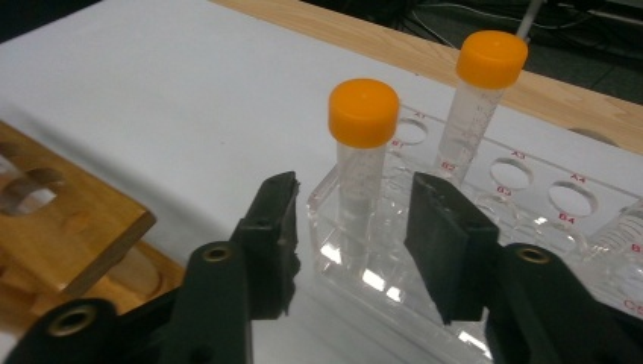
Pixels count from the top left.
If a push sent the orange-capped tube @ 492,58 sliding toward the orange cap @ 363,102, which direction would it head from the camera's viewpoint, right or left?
left
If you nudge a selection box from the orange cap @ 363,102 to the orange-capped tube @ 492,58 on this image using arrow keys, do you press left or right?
right
